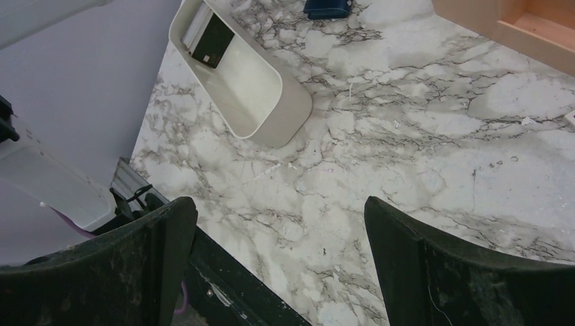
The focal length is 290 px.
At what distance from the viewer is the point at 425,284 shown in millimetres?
82

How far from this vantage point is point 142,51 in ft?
2.37

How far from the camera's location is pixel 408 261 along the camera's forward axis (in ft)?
0.31

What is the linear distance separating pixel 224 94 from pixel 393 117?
27.9cm

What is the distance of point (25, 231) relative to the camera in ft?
2.21

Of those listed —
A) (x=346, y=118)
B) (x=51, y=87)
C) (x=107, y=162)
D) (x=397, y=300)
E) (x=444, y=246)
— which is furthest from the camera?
(x=107, y=162)

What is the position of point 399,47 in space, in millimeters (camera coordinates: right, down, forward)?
(135, -143, 359)

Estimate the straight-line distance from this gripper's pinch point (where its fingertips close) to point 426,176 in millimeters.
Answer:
231

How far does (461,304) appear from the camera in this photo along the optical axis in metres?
0.07

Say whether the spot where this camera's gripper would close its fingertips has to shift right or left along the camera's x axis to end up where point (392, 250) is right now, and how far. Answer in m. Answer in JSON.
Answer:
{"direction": "right", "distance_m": 0.043}

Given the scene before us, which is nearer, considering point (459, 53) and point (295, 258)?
point (459, 53)

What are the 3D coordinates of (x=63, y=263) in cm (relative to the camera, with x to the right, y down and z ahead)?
(-5.2, 2.3, 6.7)

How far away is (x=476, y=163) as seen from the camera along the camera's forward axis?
0.964 feet

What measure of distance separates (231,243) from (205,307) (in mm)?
122

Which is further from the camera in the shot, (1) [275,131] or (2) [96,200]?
(2) [96,200]

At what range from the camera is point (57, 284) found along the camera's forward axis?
6.1 cm

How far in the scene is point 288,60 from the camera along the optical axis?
0.47 m

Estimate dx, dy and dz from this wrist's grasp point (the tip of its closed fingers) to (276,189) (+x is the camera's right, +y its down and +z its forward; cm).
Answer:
(-1.4, 1.9, 29.4)

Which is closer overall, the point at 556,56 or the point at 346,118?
the point at 556,56

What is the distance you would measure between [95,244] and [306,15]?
45.8cm

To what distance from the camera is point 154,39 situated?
0.73 metres

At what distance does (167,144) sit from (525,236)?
0.63m

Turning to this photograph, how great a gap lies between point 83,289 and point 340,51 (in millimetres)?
408

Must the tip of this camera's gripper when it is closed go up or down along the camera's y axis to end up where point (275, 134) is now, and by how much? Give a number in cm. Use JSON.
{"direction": "up", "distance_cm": 6.0}

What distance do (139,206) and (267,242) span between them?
366mm

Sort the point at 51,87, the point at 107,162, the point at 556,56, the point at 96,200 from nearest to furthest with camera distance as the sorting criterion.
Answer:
the point at 556,56
the point at 96,200
the point at 51,87
the point at 107,162

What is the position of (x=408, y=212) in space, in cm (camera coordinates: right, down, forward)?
(13.3, 5.3, 32.6)
